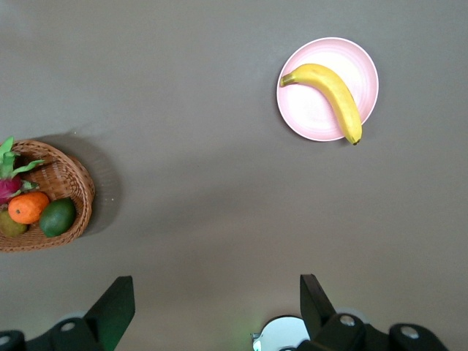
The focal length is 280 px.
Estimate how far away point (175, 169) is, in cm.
64.0
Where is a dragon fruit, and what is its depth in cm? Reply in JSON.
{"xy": [13, 186], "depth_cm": 58.2}
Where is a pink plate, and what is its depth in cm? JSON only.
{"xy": [306, 110], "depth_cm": 58.7}
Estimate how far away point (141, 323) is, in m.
0.750
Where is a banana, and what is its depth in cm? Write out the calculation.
Position in the image: (316, 76)
Endpoints: (295, 69), (360, 122)
Size in the image = √((360 − 295)² + (122 − 69)²) = 84 px
True size ≈ 16.2 cm
Distance from the camera = focal length × true size ÷ size in the image = 280 × 16.2 ÷ 84 = 54.0 cm
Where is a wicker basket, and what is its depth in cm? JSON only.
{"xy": [62, 177], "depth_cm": 62.9}
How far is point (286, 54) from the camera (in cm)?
56.8
